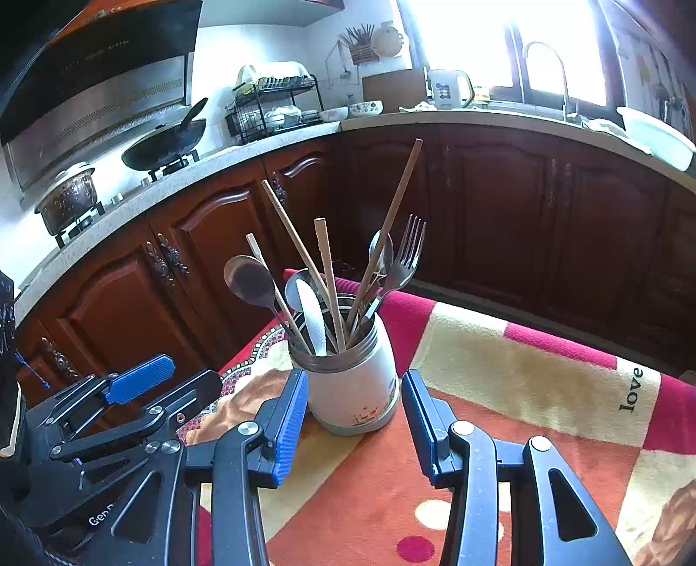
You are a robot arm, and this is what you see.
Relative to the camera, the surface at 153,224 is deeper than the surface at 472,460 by 46 centimetres.
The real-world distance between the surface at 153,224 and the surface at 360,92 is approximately 136 centimetres.
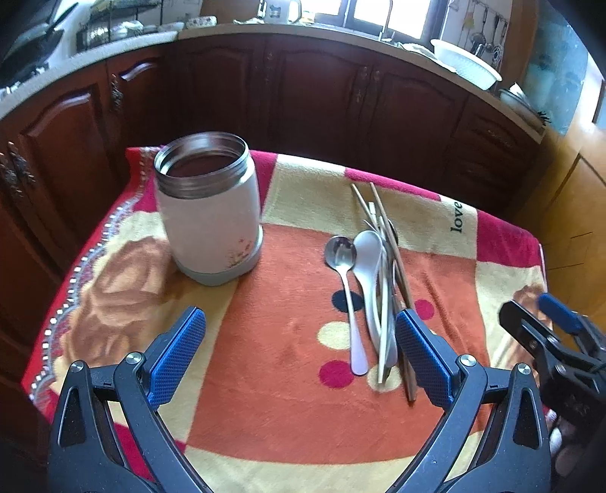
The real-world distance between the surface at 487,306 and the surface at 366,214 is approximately 24 centimetres.
